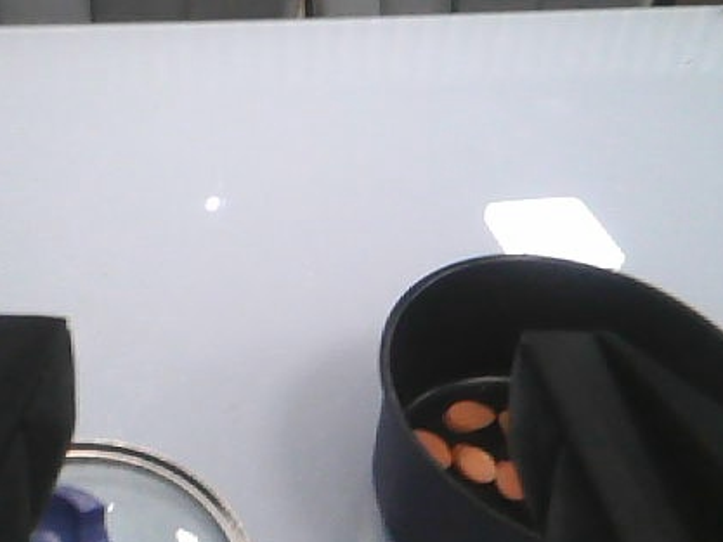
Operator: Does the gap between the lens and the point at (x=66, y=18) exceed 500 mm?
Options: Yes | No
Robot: Yes
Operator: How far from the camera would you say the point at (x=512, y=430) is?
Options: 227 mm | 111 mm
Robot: 111 mm
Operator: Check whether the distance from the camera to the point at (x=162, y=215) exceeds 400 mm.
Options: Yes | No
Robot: Yes
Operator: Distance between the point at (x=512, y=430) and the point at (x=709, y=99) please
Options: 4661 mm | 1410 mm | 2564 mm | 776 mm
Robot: 776 mm
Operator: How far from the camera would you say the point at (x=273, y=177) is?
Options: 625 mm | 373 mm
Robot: 625 mm
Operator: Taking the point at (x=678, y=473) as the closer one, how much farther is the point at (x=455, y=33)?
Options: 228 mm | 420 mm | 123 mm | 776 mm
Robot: 776 mm
